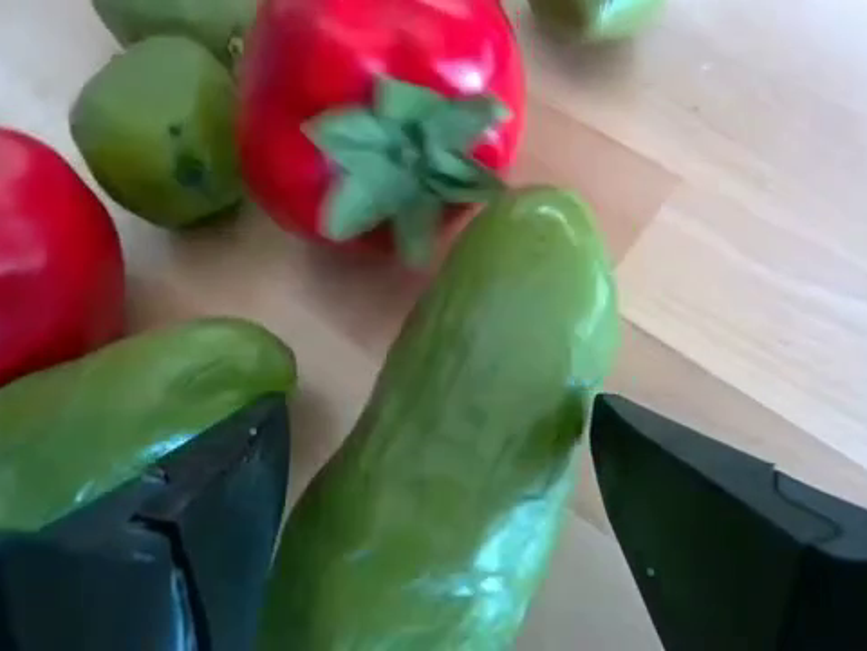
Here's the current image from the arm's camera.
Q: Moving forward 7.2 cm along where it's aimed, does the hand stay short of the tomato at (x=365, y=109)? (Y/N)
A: N.
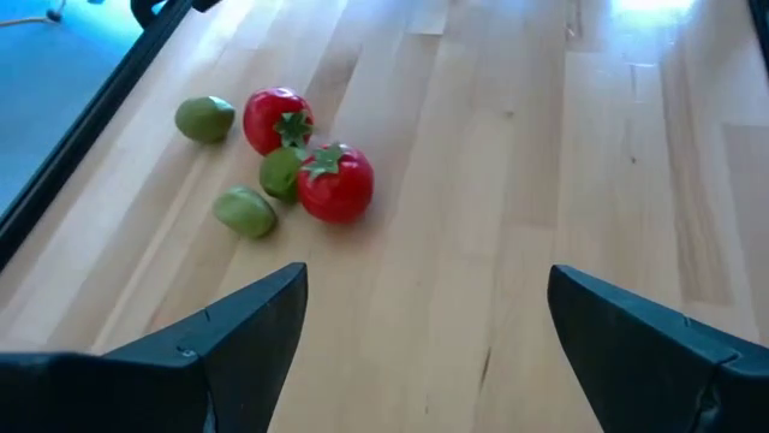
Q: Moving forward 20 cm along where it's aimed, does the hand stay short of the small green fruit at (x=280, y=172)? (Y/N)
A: Y.
